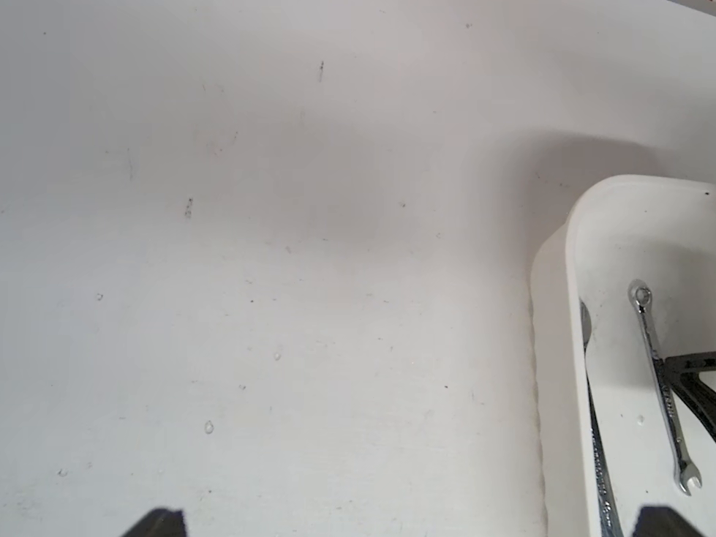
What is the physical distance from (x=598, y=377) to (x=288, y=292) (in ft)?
0.65

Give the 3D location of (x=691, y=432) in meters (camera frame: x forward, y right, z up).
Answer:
(0.294, 0.213, -0.097)

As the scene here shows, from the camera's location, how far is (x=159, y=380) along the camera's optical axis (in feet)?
0.88

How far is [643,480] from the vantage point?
0.932 ft

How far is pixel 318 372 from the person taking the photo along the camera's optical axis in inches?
10.97

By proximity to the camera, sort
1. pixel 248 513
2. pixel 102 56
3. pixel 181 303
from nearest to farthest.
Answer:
pixel 248 513 → pixel 181 303 → pixel 102 56

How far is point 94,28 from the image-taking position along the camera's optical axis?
31.3cm

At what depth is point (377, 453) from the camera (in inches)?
10.71

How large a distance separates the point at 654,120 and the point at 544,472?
263 mm

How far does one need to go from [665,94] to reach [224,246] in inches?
13.84

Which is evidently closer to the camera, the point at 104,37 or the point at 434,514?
the point at 434,514

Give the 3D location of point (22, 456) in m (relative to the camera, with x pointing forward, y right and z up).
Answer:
(0.253, -0.155, -0.082)

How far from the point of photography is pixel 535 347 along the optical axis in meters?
0.29

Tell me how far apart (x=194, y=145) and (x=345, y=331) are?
0.14 meters

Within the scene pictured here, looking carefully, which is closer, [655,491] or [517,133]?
[655,491]

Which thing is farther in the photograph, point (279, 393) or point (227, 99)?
point (227, 99)

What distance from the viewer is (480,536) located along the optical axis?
0.27 m

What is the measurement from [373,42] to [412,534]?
0.29m

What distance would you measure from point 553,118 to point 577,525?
0.25 metres

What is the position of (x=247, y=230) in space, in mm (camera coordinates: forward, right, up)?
(294, -62, 21)

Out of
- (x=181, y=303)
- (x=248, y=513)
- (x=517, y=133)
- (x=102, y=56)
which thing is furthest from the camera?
(x=517, y=133)

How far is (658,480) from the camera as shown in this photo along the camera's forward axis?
0.937 feet

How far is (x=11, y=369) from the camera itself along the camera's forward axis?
0.858 feet
